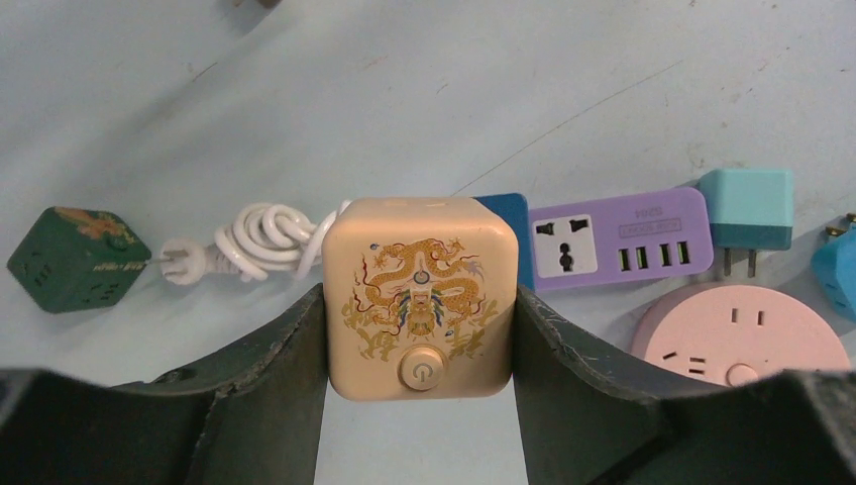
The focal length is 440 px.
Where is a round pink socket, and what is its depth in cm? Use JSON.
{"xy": [723, 333], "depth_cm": 23.5}
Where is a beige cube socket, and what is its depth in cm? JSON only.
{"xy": [420, 253], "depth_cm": 12.1}
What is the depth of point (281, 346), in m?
0.091
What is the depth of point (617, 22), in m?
0.278
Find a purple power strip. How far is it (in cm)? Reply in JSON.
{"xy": [631, 237], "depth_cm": 24.5}
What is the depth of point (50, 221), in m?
0.301
